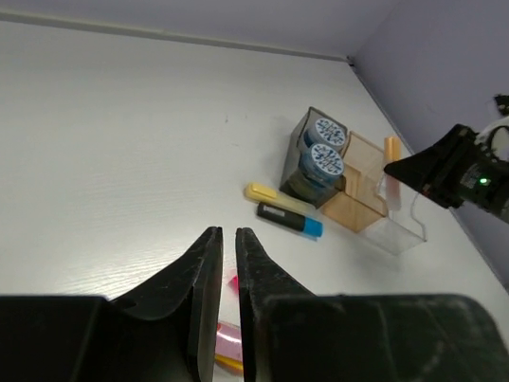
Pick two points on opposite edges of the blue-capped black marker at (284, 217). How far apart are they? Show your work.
Real span ≈ 10.4 cm
Edges: (258, 207), (322, 231)
Apparent span = √((322 − 258)² + (231 − 207)²) = 68 px
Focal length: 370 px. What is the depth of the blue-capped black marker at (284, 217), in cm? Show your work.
Distance = focal length × real span / apparent span = 370 × 10.4 / 68 = 56.6 cm
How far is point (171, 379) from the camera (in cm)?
6.2
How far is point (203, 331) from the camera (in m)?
0.09
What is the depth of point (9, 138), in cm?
42.8
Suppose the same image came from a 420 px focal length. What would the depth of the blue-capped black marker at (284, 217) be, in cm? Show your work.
Distance = focal length × real span / apparent span = 420 × 10.4 / 68 = 64.2 cm
